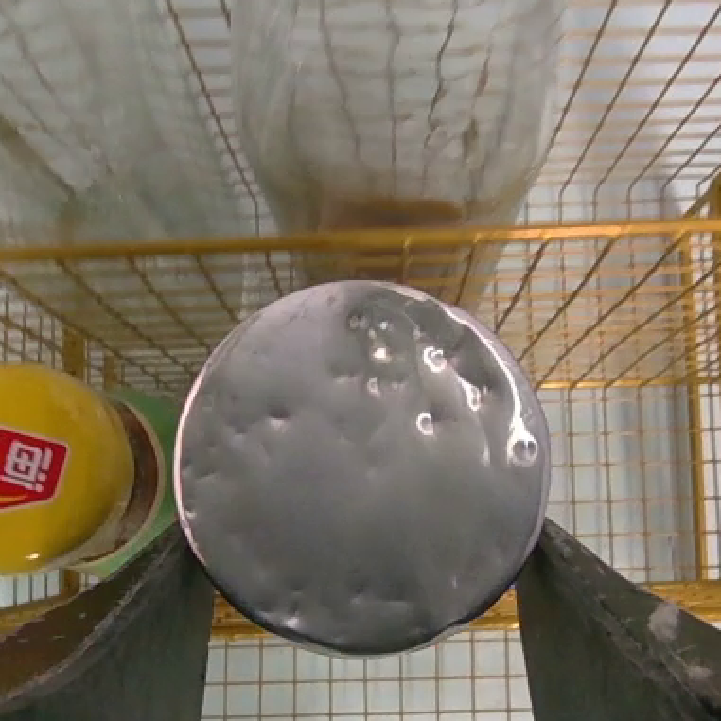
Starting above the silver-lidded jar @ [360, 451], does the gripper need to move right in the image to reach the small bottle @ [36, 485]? no
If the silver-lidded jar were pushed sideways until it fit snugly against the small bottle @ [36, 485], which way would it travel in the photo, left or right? left
